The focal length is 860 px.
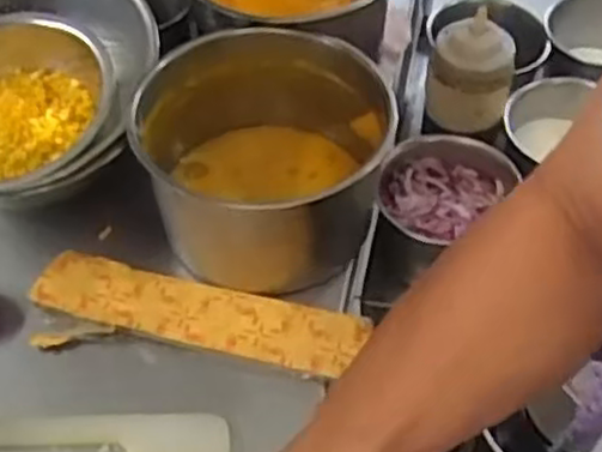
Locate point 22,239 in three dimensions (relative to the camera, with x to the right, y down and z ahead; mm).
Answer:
(-229, 11, 699)

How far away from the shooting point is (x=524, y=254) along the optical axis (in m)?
0.400

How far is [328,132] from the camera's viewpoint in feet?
2.411

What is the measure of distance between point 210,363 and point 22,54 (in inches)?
12.22

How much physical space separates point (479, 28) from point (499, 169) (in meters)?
0.129

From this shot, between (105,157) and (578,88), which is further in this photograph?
(578,88)

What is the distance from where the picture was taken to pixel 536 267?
1.301 feet

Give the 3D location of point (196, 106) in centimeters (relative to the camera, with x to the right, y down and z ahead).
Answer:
(-8.8, -10.1, 71.9)

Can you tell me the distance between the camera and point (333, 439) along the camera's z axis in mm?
379

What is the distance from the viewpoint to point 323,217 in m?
0.671

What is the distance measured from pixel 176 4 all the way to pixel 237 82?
0.202 meters

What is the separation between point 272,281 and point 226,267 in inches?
1.46

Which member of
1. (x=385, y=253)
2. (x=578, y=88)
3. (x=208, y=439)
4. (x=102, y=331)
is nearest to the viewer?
(x=208, y=439)

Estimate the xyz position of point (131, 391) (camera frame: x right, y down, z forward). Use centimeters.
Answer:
(-12.2, 11.8, 61.6)

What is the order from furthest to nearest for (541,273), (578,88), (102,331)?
(578,88), (102,331), (541,273)

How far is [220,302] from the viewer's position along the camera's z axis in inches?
26.00

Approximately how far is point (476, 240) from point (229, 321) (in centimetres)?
27.3

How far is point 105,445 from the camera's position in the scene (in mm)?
591

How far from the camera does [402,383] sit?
15.25 inches

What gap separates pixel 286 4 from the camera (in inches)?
30.34

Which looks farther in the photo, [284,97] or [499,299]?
[284,97]

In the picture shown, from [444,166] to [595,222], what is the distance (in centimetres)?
38.7
